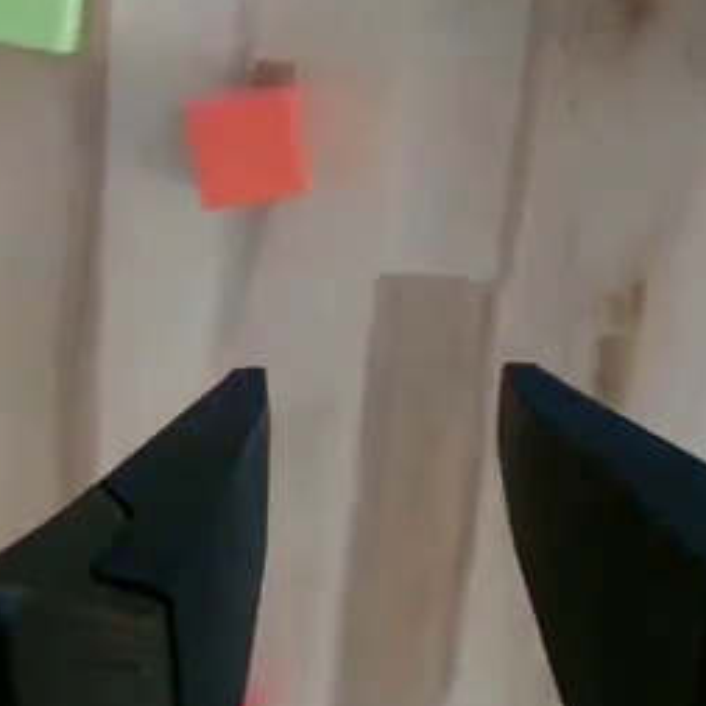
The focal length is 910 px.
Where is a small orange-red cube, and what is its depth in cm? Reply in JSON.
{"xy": [244, 124], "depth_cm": 25.0}
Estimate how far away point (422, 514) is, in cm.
31.3
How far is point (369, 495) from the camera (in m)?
0.31
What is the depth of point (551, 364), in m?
0.30
